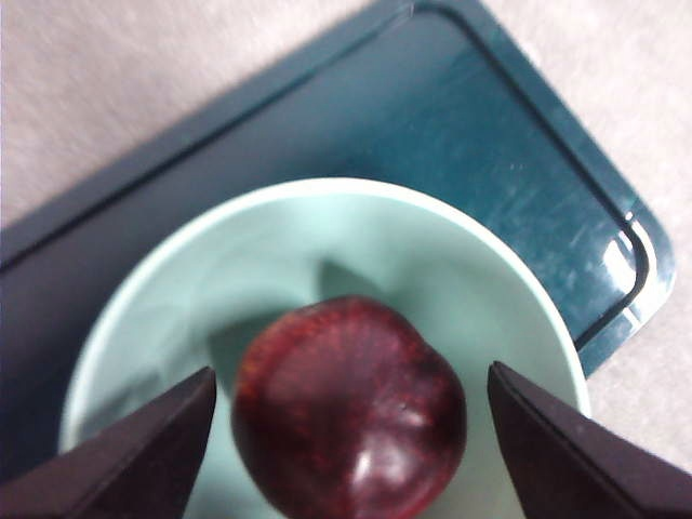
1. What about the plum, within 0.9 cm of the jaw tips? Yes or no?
No.
